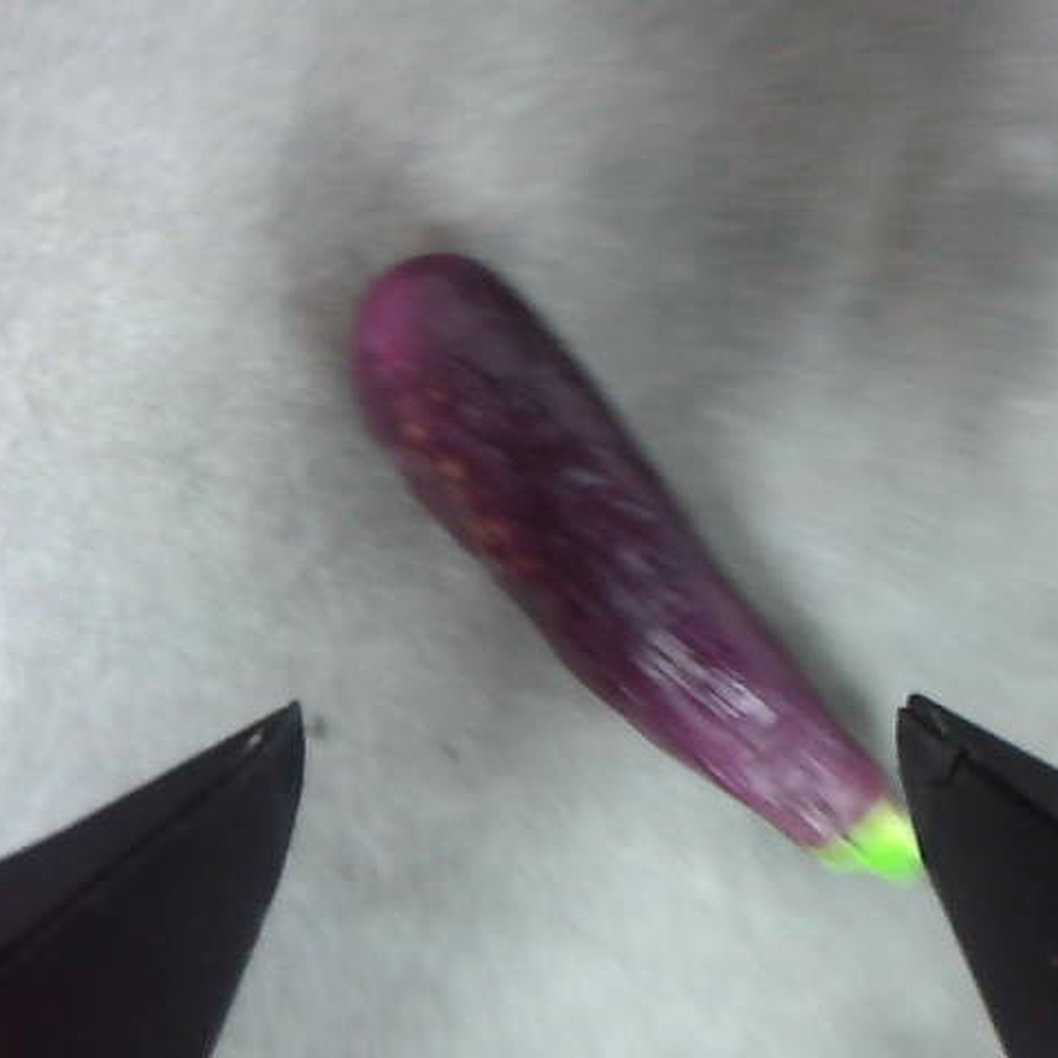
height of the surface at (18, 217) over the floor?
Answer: 0.000 m
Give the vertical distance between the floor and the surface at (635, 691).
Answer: 0.024 m
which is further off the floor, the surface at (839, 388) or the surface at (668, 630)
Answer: the surface at (668, 630)
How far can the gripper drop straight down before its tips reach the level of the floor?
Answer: 0.093 m
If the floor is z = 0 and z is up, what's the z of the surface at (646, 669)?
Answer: 0.027 m
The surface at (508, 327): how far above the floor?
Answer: 0.031 m
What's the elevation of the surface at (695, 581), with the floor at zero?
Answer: 0.030 m
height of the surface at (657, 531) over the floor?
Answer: 0.031 m
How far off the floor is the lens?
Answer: 0.222 m
